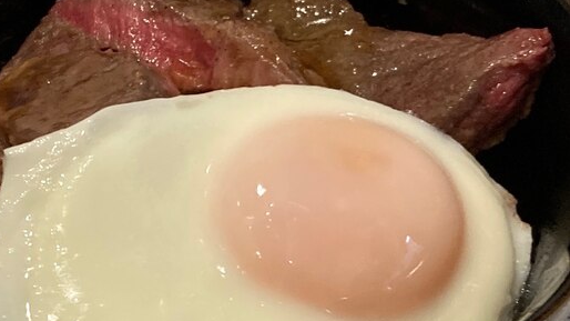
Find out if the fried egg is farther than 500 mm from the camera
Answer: nope
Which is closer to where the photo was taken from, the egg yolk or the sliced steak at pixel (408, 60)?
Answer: the egg yolk
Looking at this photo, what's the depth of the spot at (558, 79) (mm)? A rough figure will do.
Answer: approximately 261 mm
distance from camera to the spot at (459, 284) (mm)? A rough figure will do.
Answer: approximately 240 mm
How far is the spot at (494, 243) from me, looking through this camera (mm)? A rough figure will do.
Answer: approximately 246 mm
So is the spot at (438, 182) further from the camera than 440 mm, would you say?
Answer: nope
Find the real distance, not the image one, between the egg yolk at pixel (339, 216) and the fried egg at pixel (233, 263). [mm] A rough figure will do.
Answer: approximately 20 mm
